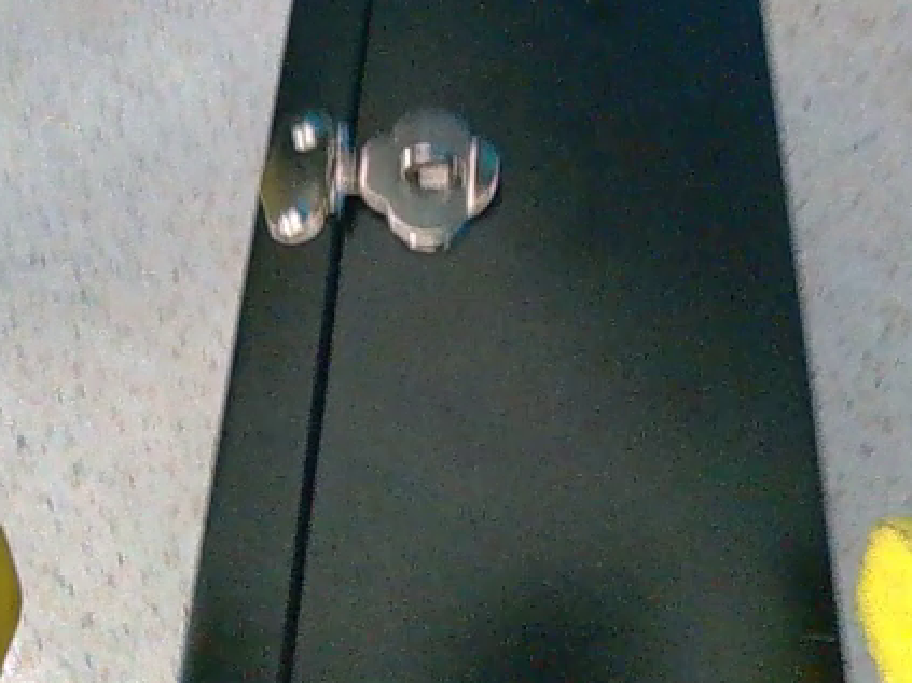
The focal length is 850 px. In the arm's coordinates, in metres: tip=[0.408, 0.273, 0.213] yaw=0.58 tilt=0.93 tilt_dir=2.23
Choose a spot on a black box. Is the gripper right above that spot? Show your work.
Black box: at (516, 520)
Spot straight below the gripper: (453, 583)
Error right in the image ≈ 0.009 m
Error up in the image ≈ 0.008 m
Image right, in the arm's axes = (cos(yaw), sin(yaw)) = (cos(0.58), sin(0.58)) = (0.836, 0.548)
Image up, in the arm's axes = (-sin(yaw), cos(yaw)) = (-0.548, 0.836)
Move = error right * image right + error up * image up = 0.009 * (0.836, 0.548) + 0.008 * (-0.548, 0.836) = (0.003, 0.012) m
New position = tip + move = (0.408, 0.273) + (0.003, 0.012) = (0.411, 0.285) m
Distance to move = sqrt(0.003^2 + 0.012^2) = 0.012 m
Lined up (within 0.02 m)? 0.012 < 0.02, so yes
